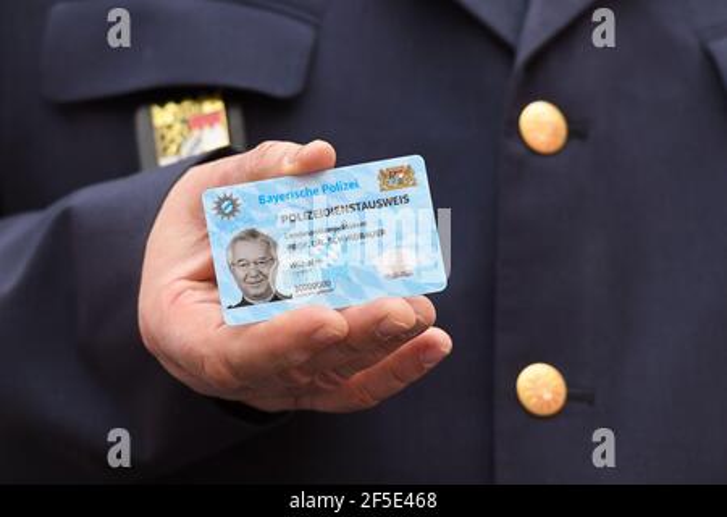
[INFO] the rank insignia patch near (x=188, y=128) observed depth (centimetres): 87
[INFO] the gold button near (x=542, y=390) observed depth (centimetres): 82
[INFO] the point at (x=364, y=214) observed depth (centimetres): 70
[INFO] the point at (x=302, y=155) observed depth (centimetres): 70
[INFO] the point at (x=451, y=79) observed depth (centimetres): 84
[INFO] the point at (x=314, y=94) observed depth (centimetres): 86
